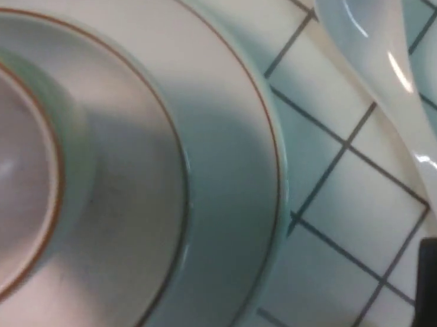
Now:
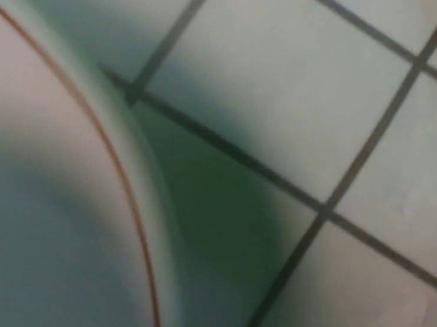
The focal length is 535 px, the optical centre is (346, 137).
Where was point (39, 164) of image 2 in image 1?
[230, 107]
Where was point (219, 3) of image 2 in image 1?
[302, 44]
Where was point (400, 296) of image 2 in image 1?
[380, 186]
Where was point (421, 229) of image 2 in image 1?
[391, 155]
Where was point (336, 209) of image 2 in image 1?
[351, 143]
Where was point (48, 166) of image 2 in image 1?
[234, 109]
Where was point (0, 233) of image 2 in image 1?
[209, 137]
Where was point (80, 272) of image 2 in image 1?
[242, 156]
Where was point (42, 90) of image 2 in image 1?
[235, 76]
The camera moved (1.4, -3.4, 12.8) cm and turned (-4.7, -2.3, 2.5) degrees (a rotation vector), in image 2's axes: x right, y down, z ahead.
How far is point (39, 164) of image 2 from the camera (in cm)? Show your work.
In image 1: (230, 107)
Lens distortion: small
With the camera's turn undone = (230, 107) rotated by (4.7, 2.3, -2.5) degrees = (249, 68)
Disparity in x = 249 - 39 = 210 px
Pixels from centre = 249 - 346 = -97 px
Depth = (focal length * move right - pixels from centre * move ahead) / disparity = (535 * 1.4 - (-97) * 12.8) / 210 = (749 - (-1241.6)) / 210 = 1990.6 / 210 = 9.5 cm
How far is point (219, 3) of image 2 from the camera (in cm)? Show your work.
In image 1: (302, 44)
Lens distortion: small
With the camera's turn undone = (302, 44) rotated by (4.7, 2.3, -2.5) degrees = (318, 0)
Disparity in x = 318 - 219 = 99 px
Pixels from centre = 318 - 346 = -28 px
Depth = (focal length * move right - pixels from centre * move ahead) / disparity = (535 * 1.4 - (-28) * 12.8) / 99 = (749 - (-358.4)) / 99 = 1107.4 / 99 = 11.2 cm
